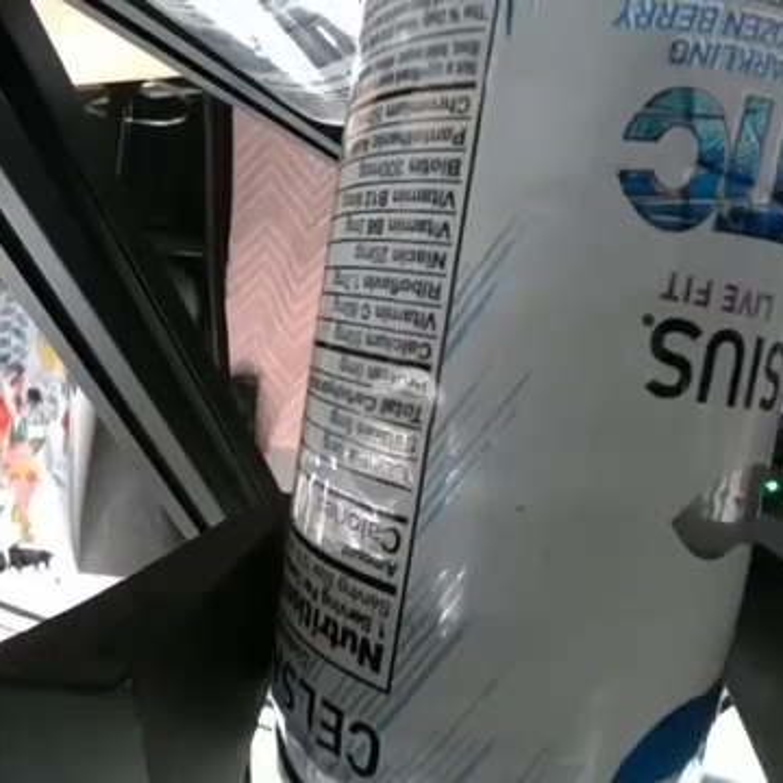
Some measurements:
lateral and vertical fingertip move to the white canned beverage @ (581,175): Right by 0.6cm, up by 5.2cm
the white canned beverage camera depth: 6.9cm
